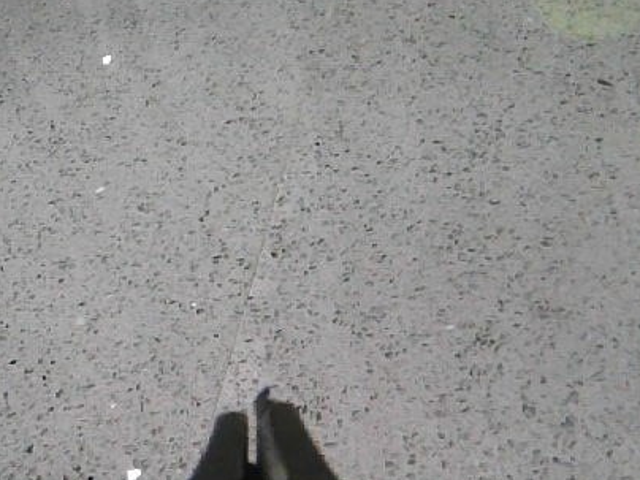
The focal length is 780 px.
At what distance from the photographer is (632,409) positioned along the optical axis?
24.1cm

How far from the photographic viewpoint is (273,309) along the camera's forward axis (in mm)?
278

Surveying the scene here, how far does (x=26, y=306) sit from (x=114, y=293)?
3.6cm

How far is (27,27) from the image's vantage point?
418 millimetres

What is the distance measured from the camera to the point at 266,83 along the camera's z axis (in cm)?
36.0

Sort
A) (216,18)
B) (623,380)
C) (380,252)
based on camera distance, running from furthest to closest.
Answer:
(216,18)
(380,252)
(623,380)

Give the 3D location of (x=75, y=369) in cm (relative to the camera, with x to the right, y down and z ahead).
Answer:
(-8.7, 4.6, 27.1)

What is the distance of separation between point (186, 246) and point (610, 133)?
0.552 feet

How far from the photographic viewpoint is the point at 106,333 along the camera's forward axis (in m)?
0.280

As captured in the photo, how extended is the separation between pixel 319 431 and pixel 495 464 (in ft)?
0.173

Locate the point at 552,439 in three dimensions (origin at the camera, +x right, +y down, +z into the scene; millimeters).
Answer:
(68, 59, 237)

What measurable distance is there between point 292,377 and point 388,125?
0.407 ft

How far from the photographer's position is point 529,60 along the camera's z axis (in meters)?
0.347

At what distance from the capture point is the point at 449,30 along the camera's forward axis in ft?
1.204

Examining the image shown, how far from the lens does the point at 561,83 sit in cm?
33.5

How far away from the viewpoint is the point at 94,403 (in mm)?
261

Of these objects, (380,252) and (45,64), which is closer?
(380,252)

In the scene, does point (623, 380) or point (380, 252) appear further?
point (380, 252)

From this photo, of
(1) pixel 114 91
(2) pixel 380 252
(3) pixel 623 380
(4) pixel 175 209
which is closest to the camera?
(3) pixel 623 380

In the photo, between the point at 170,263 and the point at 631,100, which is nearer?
the point at 170,263

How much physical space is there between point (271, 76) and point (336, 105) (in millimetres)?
38

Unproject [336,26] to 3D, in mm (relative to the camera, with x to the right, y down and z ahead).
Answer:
(8, -103, 381)

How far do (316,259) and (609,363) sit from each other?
0.103 meters
